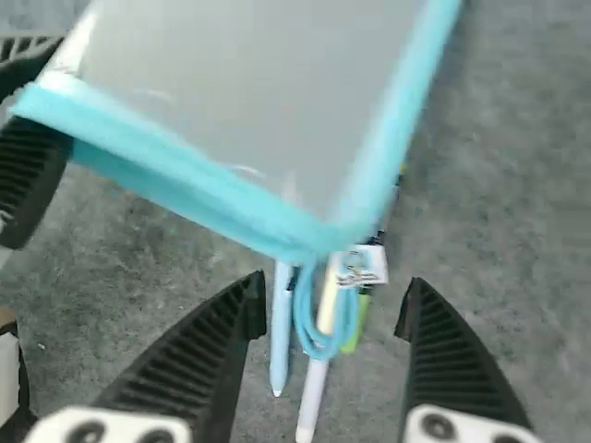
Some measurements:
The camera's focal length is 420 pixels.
what depth is the point at (186, 271) at
Roughly is fine.
Answer: 26 cm
Where along the depth axis is the white pen at (314, 388), counting from the camera? Roughly is fine.
Answer: 27 cm
From where this photo was taken, how far away is the light blue pen at (280, 342)? Roughly is fine.
Answer: 26 cm
Is the point at (149, 48) nearer to the camera than the point at (66, 27), or the other way round?
Answer: The point at (149, 48)
please estimate depth for the small tag at (355, 268)
Roughly is fine.
Answer: 25 cm
